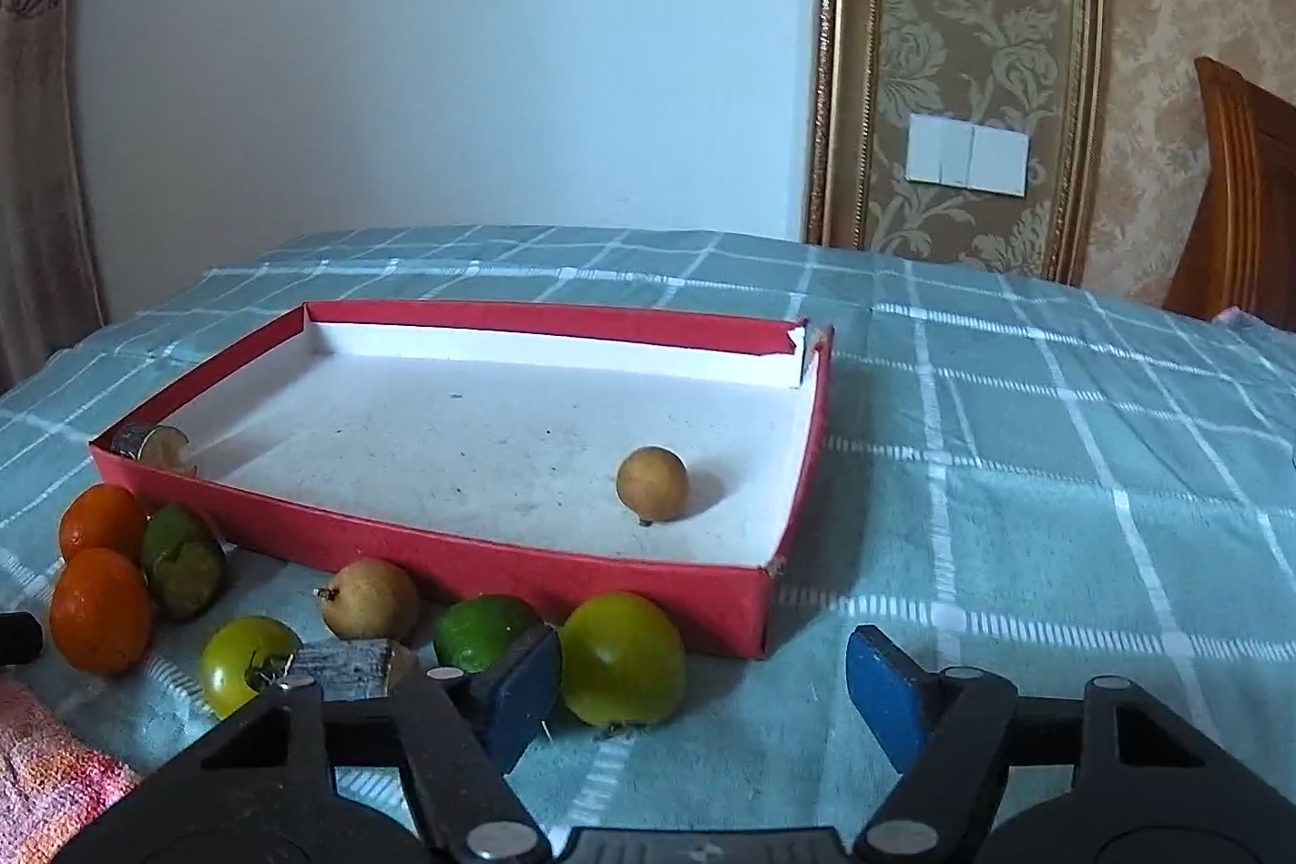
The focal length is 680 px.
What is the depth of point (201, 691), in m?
0.160
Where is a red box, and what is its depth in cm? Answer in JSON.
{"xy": [547, 558], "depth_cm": 17.9}
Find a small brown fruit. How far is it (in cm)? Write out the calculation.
Pixel: (652, 485)
Opposite edges: (646, 447), (659, 523)
Span in pixels = √((659 - 646)² + (523 - 447)²) = 77 px
Real span ≈ 2.7 cm
Depth = focal length × real span / span in pixels = 680 × 2.7 / 77 = 23.8 cm
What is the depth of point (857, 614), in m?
0.209
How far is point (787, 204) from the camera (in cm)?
87.4
